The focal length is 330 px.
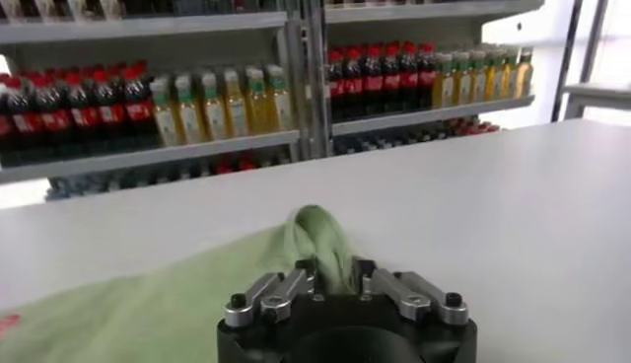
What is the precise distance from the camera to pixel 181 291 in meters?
0.285

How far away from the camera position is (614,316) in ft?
0.775

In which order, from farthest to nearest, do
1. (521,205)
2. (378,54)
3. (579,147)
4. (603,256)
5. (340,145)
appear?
(340,145)
(378,54)
(579,147)
(521,205)
(603,256)

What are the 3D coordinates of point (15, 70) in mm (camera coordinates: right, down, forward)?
(-1032, -398, 1111)

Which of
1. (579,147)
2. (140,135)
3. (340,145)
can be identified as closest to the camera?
(579,147)

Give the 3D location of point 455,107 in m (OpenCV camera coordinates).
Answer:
(0.528, -0.301, 1.226)

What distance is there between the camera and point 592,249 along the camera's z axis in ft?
1.004

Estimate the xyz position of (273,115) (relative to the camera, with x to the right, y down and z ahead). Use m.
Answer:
(-0.138, -0.233, 1.074)

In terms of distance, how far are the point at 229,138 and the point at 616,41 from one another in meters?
2.533

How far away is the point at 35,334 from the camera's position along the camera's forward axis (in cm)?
24.7

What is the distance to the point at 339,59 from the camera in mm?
1069

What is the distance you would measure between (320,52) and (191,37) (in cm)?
58.8

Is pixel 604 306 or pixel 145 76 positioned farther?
pixel 145 76

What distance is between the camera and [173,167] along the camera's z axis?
1.251 meters

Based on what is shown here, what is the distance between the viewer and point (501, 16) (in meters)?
1.378

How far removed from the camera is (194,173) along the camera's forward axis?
47.56 inches

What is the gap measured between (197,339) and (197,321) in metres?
0.016

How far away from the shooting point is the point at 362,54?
1.133m

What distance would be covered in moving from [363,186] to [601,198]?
0.290 meters

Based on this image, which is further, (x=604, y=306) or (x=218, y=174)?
(x=218, y=174)

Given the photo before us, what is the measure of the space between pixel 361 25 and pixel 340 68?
0.416 metres

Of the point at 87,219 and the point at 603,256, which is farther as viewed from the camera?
the point at 87,219

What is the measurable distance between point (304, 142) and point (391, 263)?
80.6 cm
